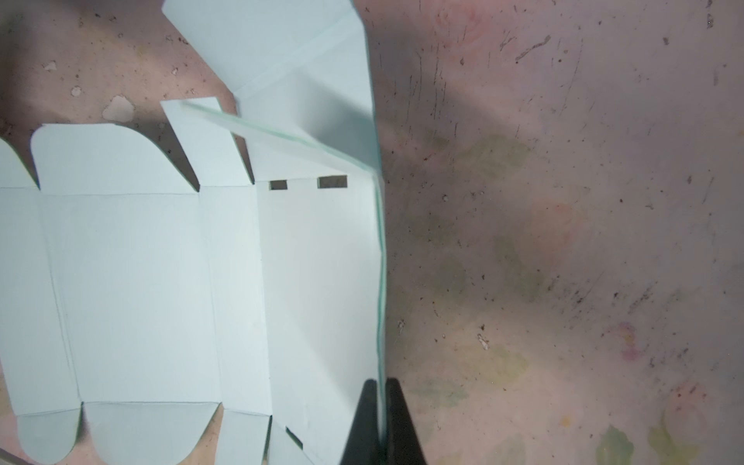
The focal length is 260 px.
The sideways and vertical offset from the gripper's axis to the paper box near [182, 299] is 127 millimetres left and 21 millimetres down.
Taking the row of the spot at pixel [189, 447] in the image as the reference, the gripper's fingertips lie above it.
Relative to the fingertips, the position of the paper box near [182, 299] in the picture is higher.
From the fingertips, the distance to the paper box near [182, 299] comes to 151 millimetres.
